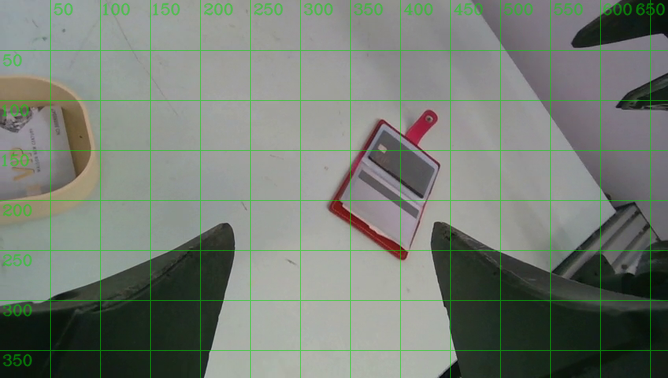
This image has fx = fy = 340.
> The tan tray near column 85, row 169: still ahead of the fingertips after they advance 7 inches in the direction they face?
no
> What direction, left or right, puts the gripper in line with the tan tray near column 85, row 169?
Pretty sure it's left.
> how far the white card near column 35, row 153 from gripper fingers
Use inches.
I estimate 10.1 inches.
